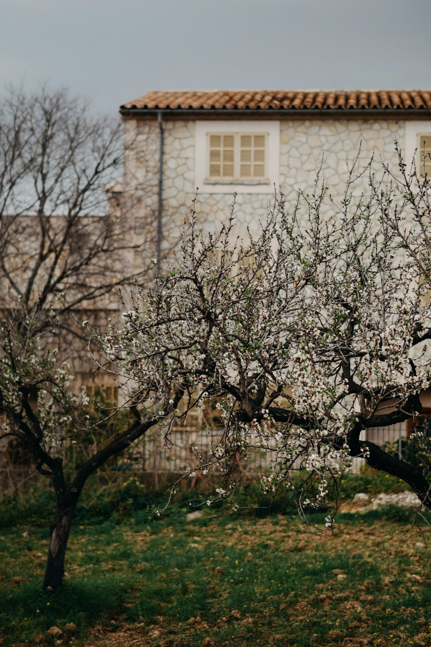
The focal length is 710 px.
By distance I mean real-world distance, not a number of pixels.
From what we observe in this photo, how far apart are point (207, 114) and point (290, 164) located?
2565mm

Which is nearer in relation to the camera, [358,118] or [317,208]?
[317,208]

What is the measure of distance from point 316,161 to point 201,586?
39.0 ft

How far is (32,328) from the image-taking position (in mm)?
10320

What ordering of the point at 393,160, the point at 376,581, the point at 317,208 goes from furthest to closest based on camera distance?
the point at 393,160, the point at 376,581, the point at 317,208

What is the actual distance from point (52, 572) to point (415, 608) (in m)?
4.79

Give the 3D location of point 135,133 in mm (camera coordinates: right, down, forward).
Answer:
(-2157, -5096, 19062)

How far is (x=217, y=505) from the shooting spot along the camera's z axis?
14750mm

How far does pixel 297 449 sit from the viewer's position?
6297 millimetres

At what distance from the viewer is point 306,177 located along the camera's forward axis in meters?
18.6

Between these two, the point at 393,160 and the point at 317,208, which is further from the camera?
the point at 393,160

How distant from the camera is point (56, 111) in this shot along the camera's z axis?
59.2ft

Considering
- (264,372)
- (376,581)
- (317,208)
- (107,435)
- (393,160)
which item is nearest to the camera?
(264,372)

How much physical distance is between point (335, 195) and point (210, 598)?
37.9 feet

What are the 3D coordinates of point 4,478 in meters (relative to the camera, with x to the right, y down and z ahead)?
(-4.53, 3.31, 15.20)

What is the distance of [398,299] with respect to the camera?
23.0ft

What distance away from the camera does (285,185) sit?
730 inches

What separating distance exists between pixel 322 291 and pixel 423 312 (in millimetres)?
1021

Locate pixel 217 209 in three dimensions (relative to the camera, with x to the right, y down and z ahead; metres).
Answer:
(0.06, -2.96, 18.45)

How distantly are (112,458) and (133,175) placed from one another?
758 centimetres

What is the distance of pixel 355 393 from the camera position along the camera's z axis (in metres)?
7.04

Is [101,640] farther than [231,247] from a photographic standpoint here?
No

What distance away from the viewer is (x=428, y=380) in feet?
23.6
